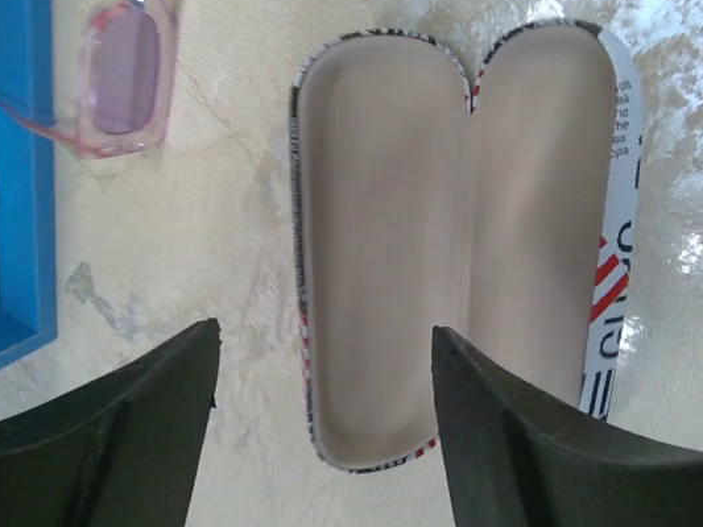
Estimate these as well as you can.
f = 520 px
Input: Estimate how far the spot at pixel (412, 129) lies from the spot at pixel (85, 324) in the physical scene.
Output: 25 cm
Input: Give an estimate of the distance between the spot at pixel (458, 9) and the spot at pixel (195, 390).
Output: 14 cm
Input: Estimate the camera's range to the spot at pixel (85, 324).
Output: 32 cm
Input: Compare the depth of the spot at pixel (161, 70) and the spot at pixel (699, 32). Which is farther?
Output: The spot at pixel (161, 70)
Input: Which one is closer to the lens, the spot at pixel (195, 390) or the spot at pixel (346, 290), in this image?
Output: The spot at pixel (195, 390)
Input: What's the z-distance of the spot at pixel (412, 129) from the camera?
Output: 17 cm
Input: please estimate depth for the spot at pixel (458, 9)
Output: 17 cm
